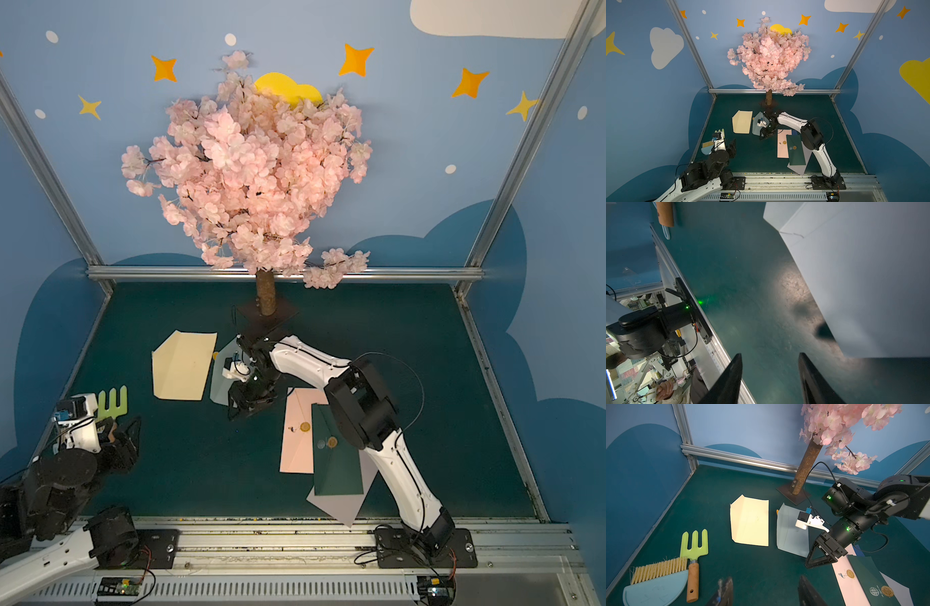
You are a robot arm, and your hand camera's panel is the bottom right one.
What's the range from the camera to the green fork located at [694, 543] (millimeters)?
334 mm
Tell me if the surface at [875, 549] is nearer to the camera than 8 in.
No
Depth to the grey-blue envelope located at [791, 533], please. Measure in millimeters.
423 mm
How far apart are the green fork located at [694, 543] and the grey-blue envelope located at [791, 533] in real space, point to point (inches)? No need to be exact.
13 in
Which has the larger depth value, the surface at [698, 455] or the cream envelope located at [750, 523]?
The surface at [698, 455]
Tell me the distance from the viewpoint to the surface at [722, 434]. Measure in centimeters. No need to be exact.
51 cm
